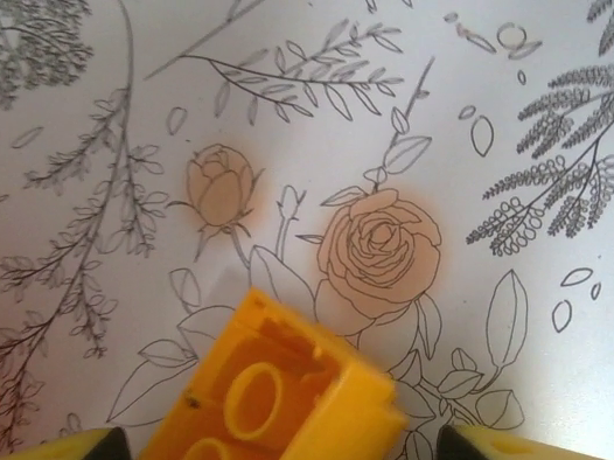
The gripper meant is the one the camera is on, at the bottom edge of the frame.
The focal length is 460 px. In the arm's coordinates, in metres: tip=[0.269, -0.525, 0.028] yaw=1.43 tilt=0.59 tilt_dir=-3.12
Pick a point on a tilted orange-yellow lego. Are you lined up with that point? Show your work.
Tilted orange-yellow lego: at (259, 444)
Where the gripper would land: (282, 447)
Offset right in the image ≈ -0.002 m
Offset up in the image ≈ 0.005 m
Image right, in the arm's axes = (cos(yaw), sin(yaw)) = (cos(1.43), sin(1.43)) = (0.140, 0.990)
Image up, in the arm's axes = (-sin(yaw), cos(yaw)) = (-0.990, 0.140)
Move = offset right * image right + offset up * image up = -0.002 * (0.140, 0.990) + 0.005 * (-0.990, 0.140) = (-0.005, -0.001) m
Target = tip + move = (0.269, -0.525) + (-0.005, -0.001) = (0.264, -0.526) m
Length of the move = sqrt((-0.005)^2 + (-0.001)^2) = 0.005 m
Lined up (within 0.02 m)? 0.005 < 0.02, so yes
